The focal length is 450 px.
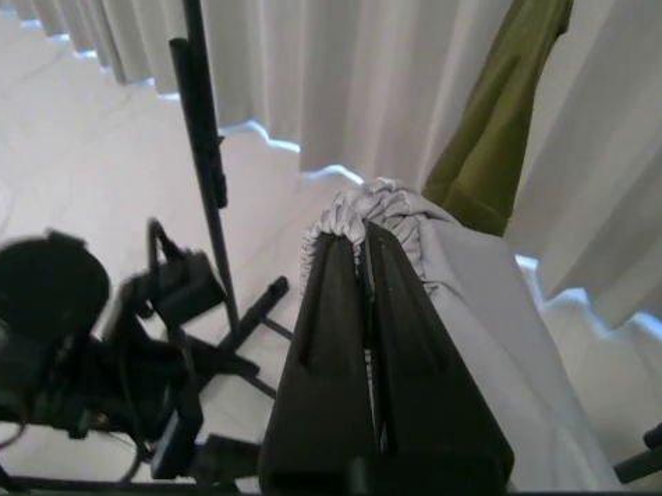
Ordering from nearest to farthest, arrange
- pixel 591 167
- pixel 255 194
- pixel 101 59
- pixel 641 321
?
pixel 591 167 → pixel 641 321 → pixel 255 194 → pixel 101 59

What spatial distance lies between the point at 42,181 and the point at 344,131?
976mm

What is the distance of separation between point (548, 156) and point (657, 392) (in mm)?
632

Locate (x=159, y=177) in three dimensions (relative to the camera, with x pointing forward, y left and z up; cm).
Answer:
(145.0, 56.3, 23.1)

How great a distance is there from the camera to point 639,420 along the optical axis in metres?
1.047

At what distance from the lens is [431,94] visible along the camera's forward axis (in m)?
1.144

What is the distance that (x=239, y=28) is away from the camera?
136.6 centimetres

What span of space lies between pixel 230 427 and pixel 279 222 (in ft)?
2.027

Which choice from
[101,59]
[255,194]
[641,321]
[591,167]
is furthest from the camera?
[101,59]

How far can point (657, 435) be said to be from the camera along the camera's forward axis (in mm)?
557

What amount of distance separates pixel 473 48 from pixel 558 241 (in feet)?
1.766

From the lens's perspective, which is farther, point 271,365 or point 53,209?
point 53,209

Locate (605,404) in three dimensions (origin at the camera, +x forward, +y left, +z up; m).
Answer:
(1.066, -0.647, -0.370)

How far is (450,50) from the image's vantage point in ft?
3.418

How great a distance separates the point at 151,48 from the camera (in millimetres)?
1596

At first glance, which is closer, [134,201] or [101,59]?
[134,201]

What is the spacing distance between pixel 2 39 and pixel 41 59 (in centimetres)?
27.5

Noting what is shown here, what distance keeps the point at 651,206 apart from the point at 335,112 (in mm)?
841

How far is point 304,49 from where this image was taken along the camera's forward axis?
1.203 metres

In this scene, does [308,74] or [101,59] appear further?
[101,59]

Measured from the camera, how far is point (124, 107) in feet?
5.508

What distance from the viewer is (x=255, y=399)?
1.012m

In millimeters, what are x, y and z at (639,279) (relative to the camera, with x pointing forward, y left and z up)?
(1073, -728, -74)
